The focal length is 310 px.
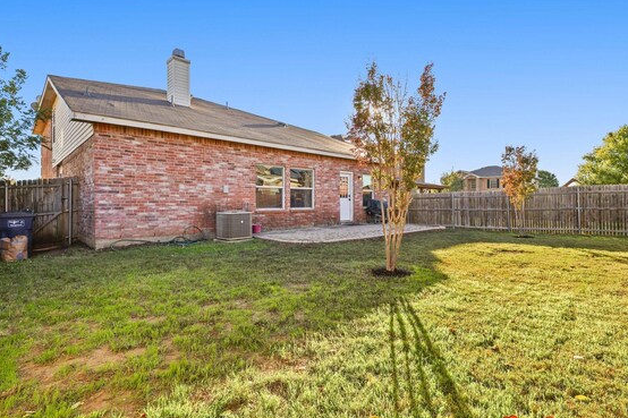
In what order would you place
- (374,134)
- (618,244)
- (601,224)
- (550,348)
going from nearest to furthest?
(550,348) < (374,134) < (618,244) < (601,224)

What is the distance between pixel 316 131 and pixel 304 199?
699 cm

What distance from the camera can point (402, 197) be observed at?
4.95 meters

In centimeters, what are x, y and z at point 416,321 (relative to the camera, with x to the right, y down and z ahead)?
(100, 109, 304)

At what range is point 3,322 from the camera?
3.24 metres

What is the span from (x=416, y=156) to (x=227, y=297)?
3.36m

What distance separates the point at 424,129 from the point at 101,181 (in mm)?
7621

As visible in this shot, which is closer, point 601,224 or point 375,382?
point 375,382

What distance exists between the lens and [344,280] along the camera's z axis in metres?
4.66

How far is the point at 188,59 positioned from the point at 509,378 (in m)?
14.2

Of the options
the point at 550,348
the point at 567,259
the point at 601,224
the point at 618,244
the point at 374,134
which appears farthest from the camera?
the point at 601,224

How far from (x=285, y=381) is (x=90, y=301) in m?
3.04

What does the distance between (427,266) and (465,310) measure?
2.31 metres

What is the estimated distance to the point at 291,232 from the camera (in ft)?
34.6

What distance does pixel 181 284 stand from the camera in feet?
14.8

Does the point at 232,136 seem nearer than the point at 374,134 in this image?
No

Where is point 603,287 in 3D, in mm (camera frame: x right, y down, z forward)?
(3927, 1056, 4133)

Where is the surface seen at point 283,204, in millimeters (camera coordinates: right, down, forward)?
(-1088, -180, 11535)

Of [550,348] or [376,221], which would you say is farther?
[376,221]

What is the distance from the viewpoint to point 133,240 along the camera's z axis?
8309mm

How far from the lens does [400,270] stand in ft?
17.1

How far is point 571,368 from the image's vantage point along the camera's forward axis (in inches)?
83.7

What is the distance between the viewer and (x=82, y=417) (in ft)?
5.81
